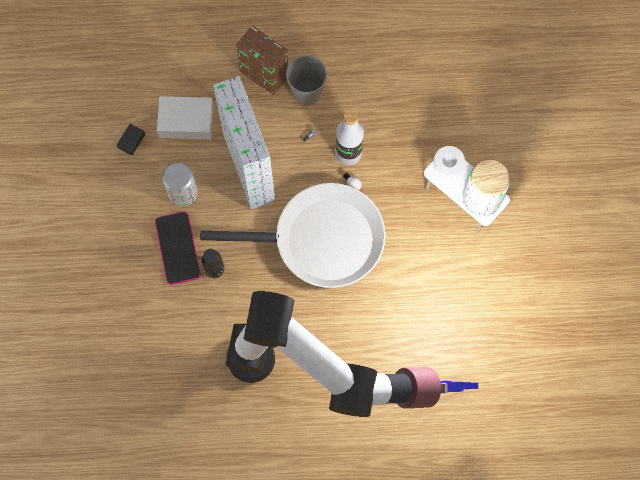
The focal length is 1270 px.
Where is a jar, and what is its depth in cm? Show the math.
Location: (486, 187)
Opposite edges: (467, 181), (504, 194)
Size in pixels = sqrt((504 - 467)**2 + (194 - 181)**2) = 39 px
Physical size ~ 8.2 cm
Depth = focal length * physical size / size in pixels = 1270 * 8.2 / 39 = 267.0 cm
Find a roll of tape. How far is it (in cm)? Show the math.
Location: (450, 153)
Opposite edges: (434, 157), (463, 166)
Size in pixels = sqrt((463 - 434)**2 + (166 - 157)**2) = 30 px
Physical size ~ 6.5 cm
Depth = focal length * physical size / size in pixels = 1270 * 6.5 / 30 = 275.2 cm
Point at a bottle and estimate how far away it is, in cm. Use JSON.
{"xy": [212, 263], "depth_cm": 272.1}
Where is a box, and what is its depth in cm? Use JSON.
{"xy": [245, 142], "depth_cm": 258.2}
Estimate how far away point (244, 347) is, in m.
2.504
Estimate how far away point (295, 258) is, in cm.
282.3
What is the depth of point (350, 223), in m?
2.845
